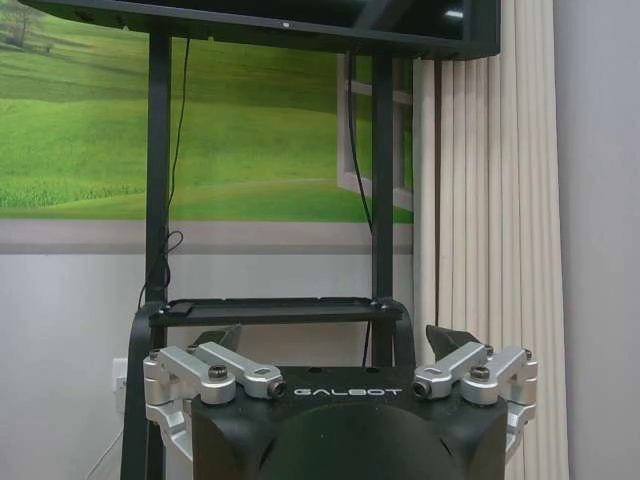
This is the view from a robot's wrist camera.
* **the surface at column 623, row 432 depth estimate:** 861 millimetres.
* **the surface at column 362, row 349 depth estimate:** 1040 millimetres.
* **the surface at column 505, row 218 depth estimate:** 952 millimetres.
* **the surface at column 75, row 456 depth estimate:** 944 millimetres.
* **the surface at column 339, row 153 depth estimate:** 1039 millimetres.
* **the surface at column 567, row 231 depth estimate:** 993 millimetres.
